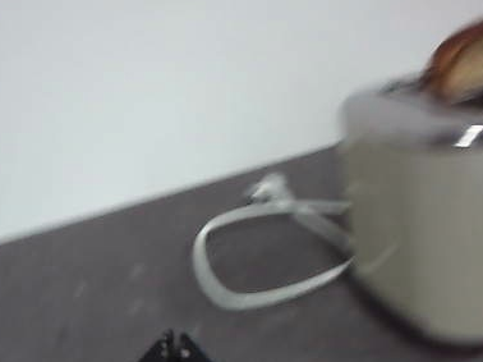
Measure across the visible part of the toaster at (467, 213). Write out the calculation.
Actual size ≈ 17.2 cm
Edge pixels: (455, 101), (482, 344)
Size in the image = sqrt((482 - 455)^2 + (344 - 101)^2) = 244 px
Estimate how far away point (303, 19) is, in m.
0.78
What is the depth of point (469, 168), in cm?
35.3
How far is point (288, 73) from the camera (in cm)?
81.0
